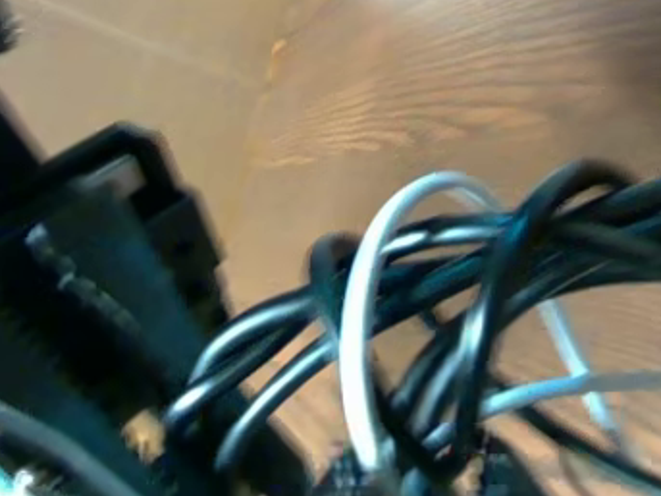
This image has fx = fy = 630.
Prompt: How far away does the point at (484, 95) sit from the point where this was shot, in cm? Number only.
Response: 44.4

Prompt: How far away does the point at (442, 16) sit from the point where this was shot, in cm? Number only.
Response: 53.4

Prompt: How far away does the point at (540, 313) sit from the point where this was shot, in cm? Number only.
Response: 33.6

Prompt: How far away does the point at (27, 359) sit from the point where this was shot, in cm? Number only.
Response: 12.8

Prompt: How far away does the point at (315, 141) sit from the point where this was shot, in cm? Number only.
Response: 74.2

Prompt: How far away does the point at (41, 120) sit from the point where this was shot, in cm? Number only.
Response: 88.3

